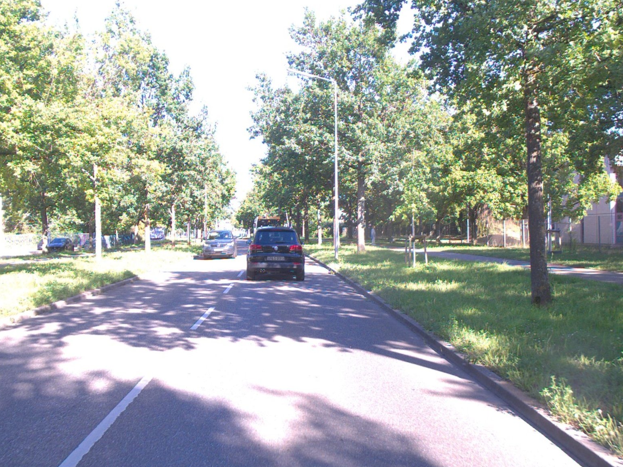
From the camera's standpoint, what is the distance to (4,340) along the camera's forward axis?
32.0 feet

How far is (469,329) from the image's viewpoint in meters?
8.87

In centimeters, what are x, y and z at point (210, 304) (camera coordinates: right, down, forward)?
(-213, 143, 1367)

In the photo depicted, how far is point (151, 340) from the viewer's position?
9238mm

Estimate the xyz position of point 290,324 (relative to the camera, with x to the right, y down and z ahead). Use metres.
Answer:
(-0.35, 1.45, 10.90)

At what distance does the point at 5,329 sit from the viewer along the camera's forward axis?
11011mm

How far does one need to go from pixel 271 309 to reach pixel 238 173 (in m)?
64.9

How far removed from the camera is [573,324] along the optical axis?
9422 mm

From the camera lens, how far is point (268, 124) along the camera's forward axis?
119ft

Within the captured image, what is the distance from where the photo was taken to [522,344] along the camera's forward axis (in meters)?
7.71

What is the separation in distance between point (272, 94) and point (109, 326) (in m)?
27.2

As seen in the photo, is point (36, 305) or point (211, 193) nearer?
point (36, 305)

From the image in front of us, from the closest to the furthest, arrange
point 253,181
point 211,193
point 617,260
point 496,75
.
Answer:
point 496,75
point 617,260
point 211,193
point 253,181

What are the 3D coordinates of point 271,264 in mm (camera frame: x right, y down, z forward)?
(-1192, 889, 19394)

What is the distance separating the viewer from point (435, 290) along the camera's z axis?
14032 millimetres

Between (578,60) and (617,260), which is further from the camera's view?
(617,260)

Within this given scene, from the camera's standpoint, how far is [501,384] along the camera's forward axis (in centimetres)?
652

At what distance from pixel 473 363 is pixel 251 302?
7.60 metres

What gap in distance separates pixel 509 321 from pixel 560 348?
5.48ft

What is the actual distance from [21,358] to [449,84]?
11.4 metres

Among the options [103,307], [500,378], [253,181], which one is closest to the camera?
[500,378]

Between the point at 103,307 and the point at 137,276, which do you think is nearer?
the point at 103,307

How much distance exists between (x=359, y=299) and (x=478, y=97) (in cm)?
506
